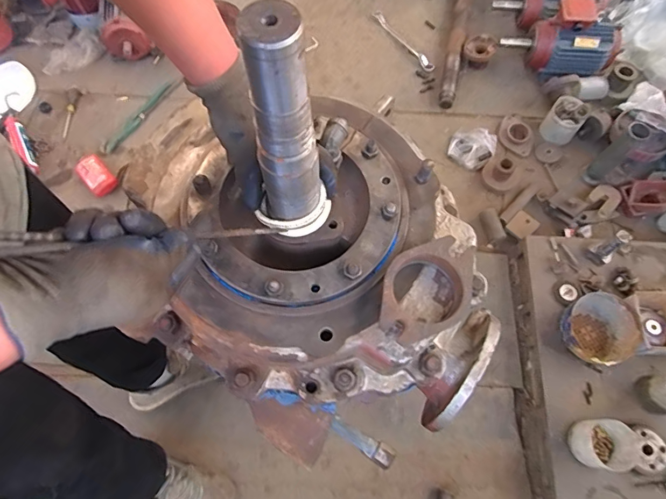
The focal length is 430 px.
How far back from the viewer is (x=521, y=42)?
4.813 ft

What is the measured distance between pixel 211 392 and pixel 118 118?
101.1 centimetres

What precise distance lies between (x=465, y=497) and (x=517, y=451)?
0.600ft

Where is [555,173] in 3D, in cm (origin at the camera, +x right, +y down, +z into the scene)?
(73.6, -25.2, 140.4)

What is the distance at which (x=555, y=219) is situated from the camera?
134.6 centimetres

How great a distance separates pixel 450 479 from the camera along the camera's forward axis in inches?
41.42

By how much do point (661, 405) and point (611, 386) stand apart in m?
0.112

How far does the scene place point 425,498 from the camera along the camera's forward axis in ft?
3.421

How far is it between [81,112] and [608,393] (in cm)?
184.7

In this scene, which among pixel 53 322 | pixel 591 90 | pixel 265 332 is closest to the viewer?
pixel 53 322

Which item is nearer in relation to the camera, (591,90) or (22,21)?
(591,90)

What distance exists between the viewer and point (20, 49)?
5.286 feet

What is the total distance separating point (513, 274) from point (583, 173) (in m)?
0.444

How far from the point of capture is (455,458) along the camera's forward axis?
107.5 cm

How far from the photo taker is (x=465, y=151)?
1410 millimetres

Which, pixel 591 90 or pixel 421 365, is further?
pixel 591 90

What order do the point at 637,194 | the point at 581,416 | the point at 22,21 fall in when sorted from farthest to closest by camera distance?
the point at 22,21, the point at 637,194, the point at 581,416

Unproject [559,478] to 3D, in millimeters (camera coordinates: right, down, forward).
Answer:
(538, 545, 1010)

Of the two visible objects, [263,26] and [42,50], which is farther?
[42,50]

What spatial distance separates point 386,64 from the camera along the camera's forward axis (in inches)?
62.80

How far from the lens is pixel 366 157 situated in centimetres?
52.2

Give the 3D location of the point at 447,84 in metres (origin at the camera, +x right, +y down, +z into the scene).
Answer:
(0.400, -0.580, 1.489)

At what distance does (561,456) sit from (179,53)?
3.815 ft
